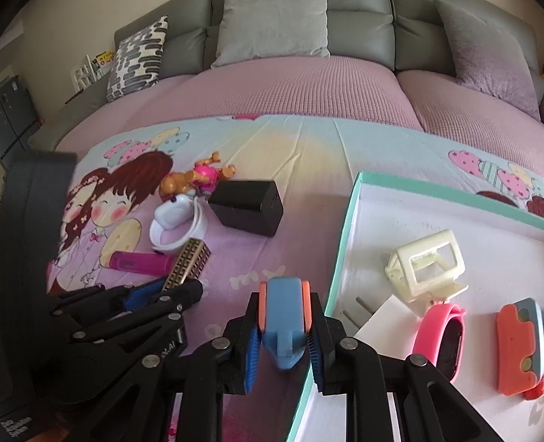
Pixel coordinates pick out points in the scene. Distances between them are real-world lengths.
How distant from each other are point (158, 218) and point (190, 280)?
0.236 feet

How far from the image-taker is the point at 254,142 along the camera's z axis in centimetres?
28.1

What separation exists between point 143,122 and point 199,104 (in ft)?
0.543

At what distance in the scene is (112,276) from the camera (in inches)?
7.61

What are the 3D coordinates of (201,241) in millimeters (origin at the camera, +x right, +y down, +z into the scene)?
(-57, 16, 182)

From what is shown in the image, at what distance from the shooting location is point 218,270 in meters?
0.181

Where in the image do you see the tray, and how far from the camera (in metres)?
(343, 237), 0.145 metres

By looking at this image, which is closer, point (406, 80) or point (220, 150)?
point (220, 150)

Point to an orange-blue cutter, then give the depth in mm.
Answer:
(285, 312), 97 mm

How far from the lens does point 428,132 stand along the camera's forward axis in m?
0.331

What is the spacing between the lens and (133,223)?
0.761 ft

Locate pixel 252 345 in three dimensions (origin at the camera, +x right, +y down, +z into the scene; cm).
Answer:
(-0.8, 4.7, 7.9)

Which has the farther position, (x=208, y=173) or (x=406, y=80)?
(x=406, y=80)

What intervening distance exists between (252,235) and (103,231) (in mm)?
201

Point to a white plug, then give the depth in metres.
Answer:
(385,314), 0.109 metres

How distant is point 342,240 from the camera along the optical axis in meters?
0.144

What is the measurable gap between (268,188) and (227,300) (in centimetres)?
8.9

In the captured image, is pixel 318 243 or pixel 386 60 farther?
pixel 386 60

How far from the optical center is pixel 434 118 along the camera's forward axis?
339 millimetres

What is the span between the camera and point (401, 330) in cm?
10.1
